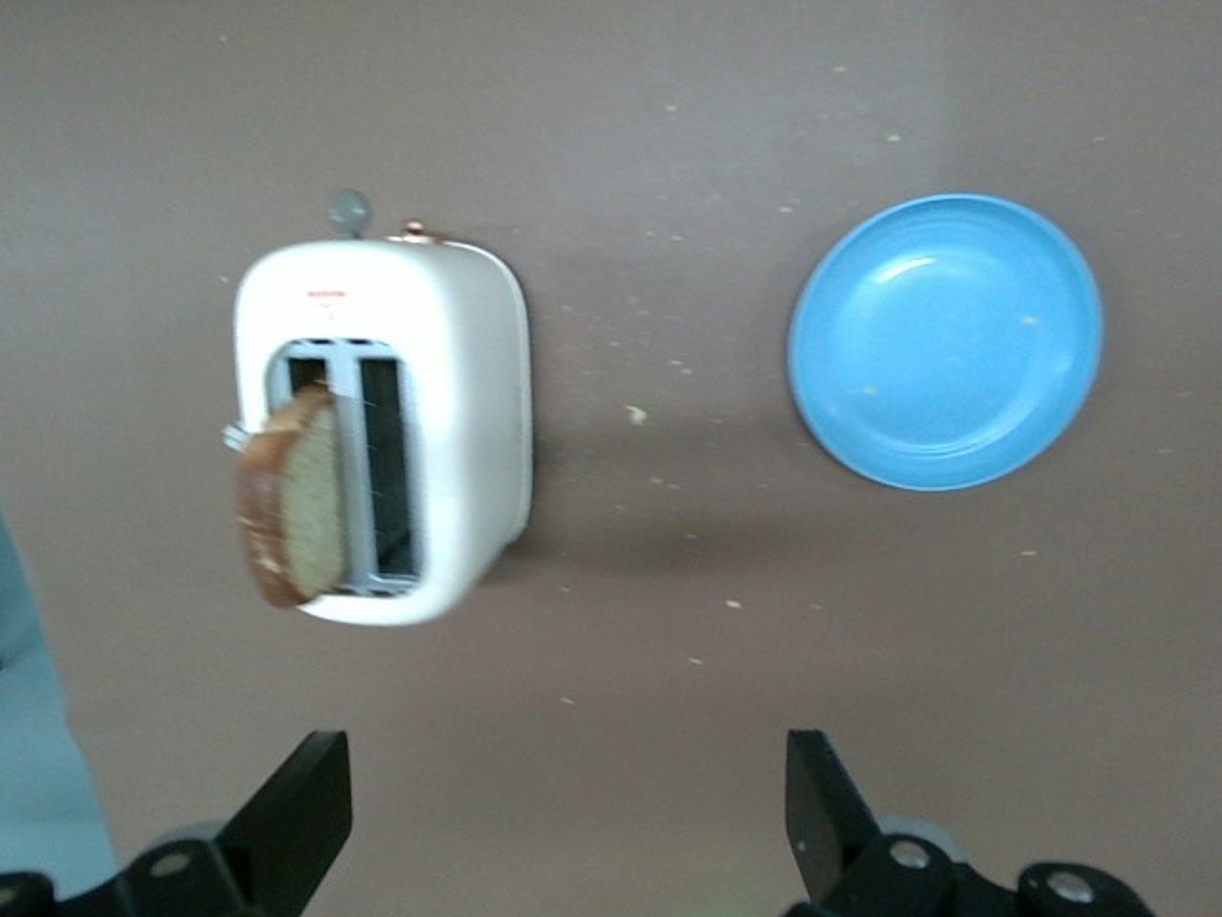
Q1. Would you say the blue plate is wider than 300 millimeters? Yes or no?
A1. No

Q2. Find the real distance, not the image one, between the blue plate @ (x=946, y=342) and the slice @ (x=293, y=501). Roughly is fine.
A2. 426 millimeters

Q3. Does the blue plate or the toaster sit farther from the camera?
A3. The blue plate

